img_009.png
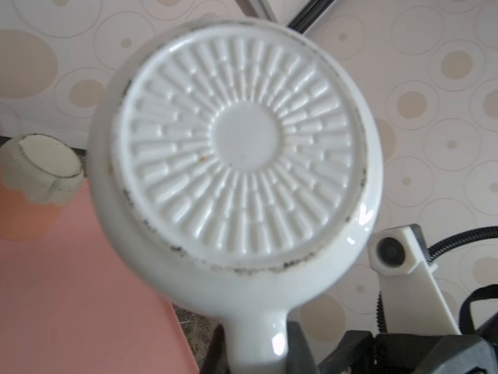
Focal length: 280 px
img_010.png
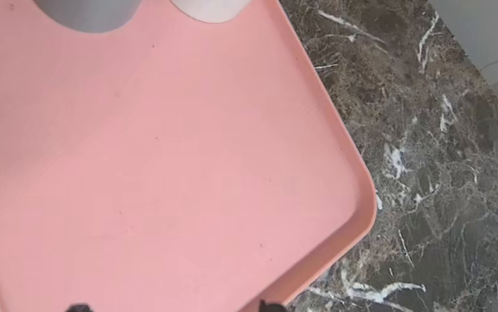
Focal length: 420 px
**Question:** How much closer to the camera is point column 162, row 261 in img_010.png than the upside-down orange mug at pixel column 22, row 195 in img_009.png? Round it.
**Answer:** 0.07m.

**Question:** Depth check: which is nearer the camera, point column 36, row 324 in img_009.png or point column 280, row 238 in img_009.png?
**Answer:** Point column 280, row 238 in img_009.png.

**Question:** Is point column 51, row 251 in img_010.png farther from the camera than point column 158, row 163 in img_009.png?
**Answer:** Yes.

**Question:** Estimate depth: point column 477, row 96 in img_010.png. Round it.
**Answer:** 0.50m.

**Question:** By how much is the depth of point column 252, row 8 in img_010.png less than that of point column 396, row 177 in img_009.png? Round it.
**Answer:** 0.28m.

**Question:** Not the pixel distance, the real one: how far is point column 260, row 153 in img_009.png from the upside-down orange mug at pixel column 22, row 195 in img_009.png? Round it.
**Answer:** 0.35m.

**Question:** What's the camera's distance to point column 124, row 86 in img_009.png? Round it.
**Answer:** 0.07m.

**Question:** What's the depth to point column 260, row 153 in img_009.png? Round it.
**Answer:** 0.08m.

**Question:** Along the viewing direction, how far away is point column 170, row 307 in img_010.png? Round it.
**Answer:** 0.25m.

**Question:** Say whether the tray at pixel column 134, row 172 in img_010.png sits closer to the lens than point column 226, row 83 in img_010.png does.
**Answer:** Yes.

